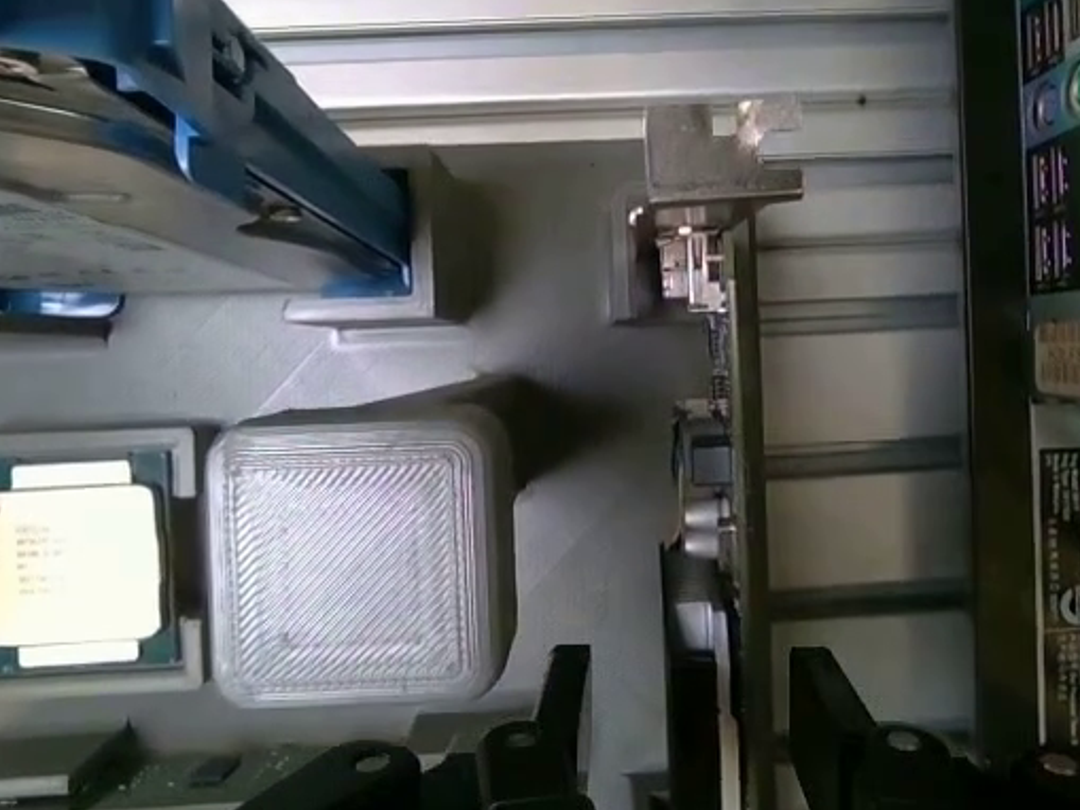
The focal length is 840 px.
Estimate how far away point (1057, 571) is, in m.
0.213
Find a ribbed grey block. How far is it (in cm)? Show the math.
Location: (363, 550)
Edges: (208, 560), (512, 552)
Apparent size = √((512 − 208)² + (560 − 552)²) = 304 px
True size ≈ 2.9 cm
Distance = focal length × true size ÷ apparent size = 840 × 2.9 ÷ 304 = 8.0 cm
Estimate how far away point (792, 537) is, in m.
0.229
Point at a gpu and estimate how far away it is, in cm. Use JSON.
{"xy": [724, 446], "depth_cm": 14.9}
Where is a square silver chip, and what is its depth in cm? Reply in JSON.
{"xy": [71, 562], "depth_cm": 19.8}
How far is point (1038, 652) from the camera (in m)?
0.213
